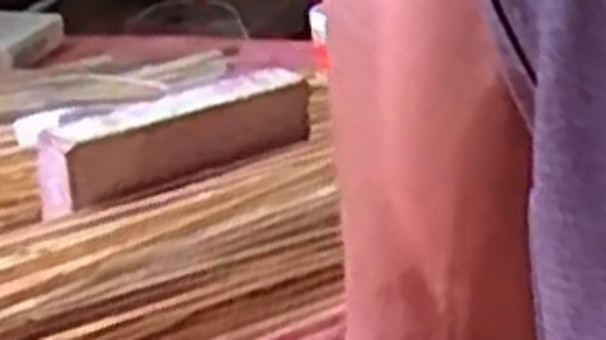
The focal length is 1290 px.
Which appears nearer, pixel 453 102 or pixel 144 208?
pixel 453 102

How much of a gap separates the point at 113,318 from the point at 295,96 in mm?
290

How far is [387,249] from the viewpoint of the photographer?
295 millimetres

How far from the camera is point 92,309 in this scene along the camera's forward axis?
857mm

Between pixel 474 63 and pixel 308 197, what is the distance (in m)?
0.70

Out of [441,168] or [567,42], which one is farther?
[441,168]

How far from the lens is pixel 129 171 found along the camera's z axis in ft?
3.18

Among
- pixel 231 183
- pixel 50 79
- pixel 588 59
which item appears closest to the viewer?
pixel 588 59

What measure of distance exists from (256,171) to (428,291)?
2.329ft

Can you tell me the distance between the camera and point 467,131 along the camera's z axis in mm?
266

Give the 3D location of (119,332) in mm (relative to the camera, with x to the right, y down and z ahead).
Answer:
(-119, 106, 854)

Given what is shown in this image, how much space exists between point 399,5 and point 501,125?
0.120 ft

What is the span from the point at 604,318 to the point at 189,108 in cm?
80.7

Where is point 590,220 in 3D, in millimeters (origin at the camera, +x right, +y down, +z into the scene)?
(47, 8, 208)

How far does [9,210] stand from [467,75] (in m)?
0.82

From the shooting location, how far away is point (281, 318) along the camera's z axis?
0.89m

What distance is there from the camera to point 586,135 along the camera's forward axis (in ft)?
0.66

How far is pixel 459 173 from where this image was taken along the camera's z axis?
270 mm

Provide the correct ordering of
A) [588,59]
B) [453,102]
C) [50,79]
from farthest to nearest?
[50,79] > [453,102] > [588,59]

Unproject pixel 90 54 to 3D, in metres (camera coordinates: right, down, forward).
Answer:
(-0.249, -0.135, 1.521)

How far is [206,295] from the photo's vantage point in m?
0.89

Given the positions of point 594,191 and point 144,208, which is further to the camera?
point 144,208

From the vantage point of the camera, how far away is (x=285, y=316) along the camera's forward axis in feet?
2.91
